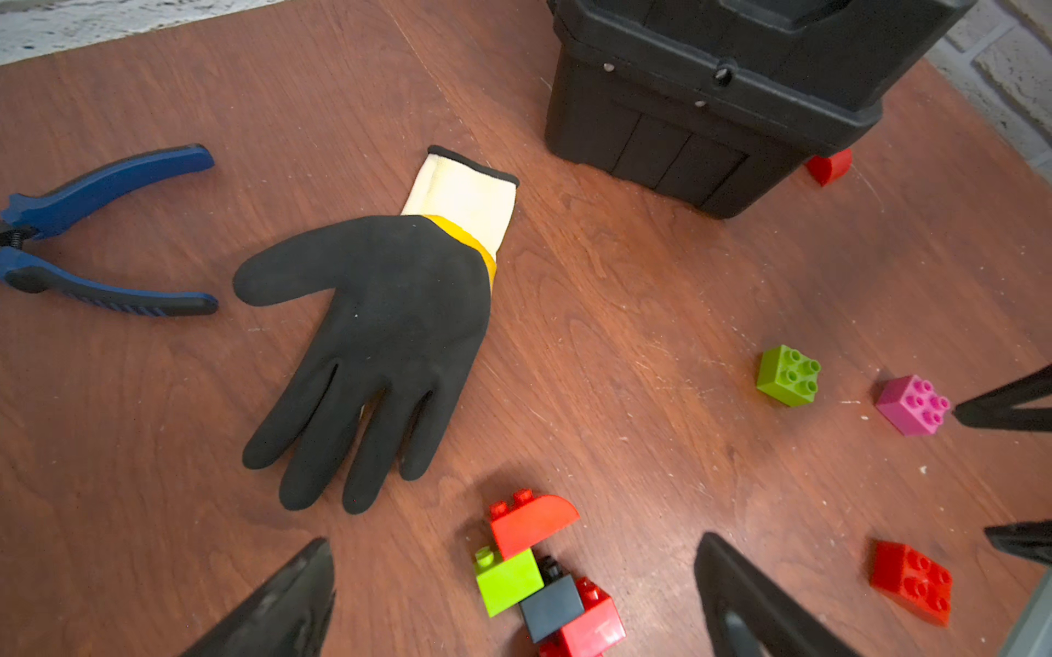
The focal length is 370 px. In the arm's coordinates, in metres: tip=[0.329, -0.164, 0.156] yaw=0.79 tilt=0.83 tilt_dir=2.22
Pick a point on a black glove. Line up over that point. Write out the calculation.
Black glove: pixel (387, 341)
Going straight down, the gripper lands at: (483, 510)
Error right in the image: about -0.065 m
Error up in the image: about 0.094 m
Image right, in the arm's axes = (cos(yaw), sin(yaw)) = (cos(0.79), sin(0.79)) = (0.704, 0.710)
Image up, in the arm's axes = (-sin(yaw), cos(yaw)) = (-0.710, 0.704)
Move = error right * image right + error up * image up = -0.065 * (0.704, 0.710) + 0.094 * (-0.710, 0.704) = (-0.112, 0.020) m
New position = tip + move = (0.329, -0.164) + (-0.112, 0.020) = (0.217, -0.144) m
Length of the move = sqrt((-0.112)^2 + 0.020^2) = 0.114 m
Lined up before the move (within 0.02 m)? 0.114 >= 0.02, so no
